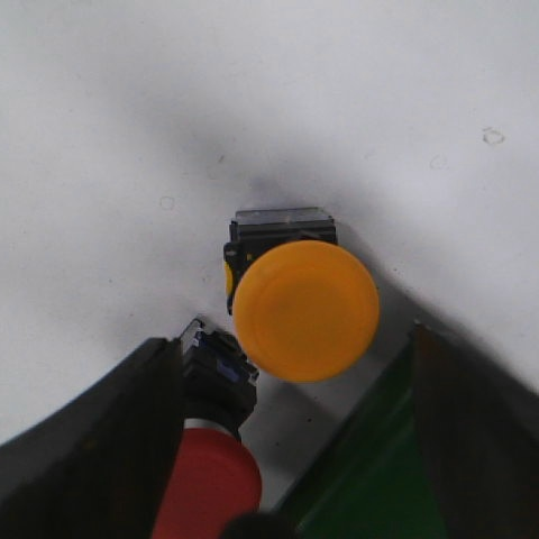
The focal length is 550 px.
width of the yellow button seen at (308, 298) ... 3.9 cm
the yellow button seen at (308, 298) camera distance ... 14.3 cm
